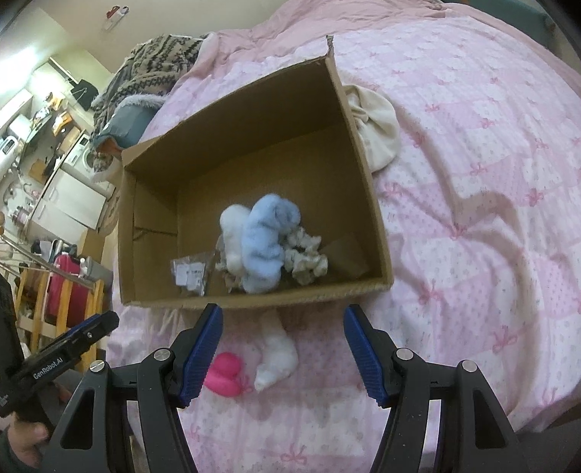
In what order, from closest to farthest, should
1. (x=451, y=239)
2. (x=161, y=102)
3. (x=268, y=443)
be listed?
(x=268, y=443)
(x=451, y=239)
(x=161, y=102)

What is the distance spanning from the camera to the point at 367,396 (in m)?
0.150

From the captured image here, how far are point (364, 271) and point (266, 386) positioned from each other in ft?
0.432

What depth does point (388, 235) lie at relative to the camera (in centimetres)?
21.9

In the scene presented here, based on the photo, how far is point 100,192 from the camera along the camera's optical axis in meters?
2.136

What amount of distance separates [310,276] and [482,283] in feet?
0.544

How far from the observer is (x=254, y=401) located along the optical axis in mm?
191

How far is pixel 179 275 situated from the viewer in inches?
11.72

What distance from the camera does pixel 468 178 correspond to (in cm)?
20.1

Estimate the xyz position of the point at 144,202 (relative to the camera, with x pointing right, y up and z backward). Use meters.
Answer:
(-0.202, 0.049, -0.278)

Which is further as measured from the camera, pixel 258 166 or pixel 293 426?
pixel 258 166

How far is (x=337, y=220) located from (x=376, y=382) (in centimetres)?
18.1

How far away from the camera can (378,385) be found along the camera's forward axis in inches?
2.57

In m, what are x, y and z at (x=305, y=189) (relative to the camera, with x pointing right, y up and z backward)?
(0.016, 0.052, -0.254)

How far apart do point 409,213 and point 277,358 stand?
196mm

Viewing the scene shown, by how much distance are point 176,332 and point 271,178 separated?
0.237 m

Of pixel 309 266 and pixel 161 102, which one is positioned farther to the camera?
pixel 161 102

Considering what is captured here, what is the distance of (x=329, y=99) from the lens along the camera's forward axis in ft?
0.663

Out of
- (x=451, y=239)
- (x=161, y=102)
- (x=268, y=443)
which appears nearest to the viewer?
(x=268, y=443)

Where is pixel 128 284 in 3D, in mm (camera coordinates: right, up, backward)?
(-197, -56, -233)

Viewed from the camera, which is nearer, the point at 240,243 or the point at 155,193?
the point at 240,243

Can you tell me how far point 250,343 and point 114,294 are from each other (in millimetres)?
348

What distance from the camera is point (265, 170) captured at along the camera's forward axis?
278mm
